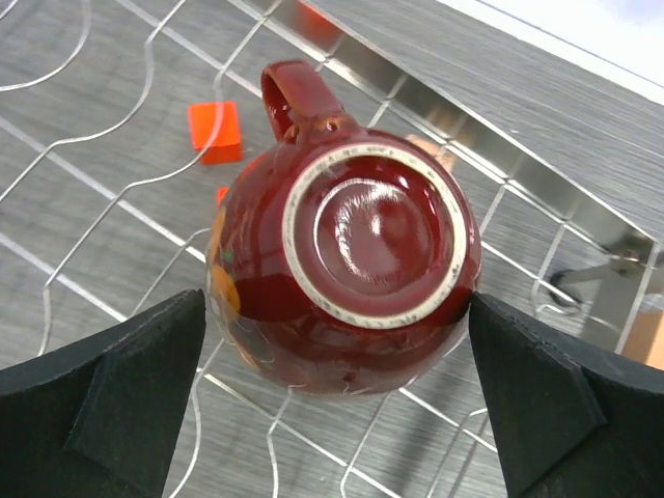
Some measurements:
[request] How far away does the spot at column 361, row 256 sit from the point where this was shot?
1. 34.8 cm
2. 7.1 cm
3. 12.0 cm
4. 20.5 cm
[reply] 3. 12.0 cm
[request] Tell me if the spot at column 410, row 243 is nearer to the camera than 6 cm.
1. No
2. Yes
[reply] 1. No
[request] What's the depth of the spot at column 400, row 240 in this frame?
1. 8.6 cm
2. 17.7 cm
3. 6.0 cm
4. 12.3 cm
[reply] 4. 12.3 cm
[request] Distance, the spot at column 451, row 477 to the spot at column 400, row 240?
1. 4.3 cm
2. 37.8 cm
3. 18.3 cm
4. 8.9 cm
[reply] 3. 18.3 cm
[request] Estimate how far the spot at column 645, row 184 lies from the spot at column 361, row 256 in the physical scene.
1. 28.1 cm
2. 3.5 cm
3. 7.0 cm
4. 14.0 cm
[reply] 1. 28.1 cm
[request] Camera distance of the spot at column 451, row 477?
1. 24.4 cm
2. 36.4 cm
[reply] 1. 24.4 cm
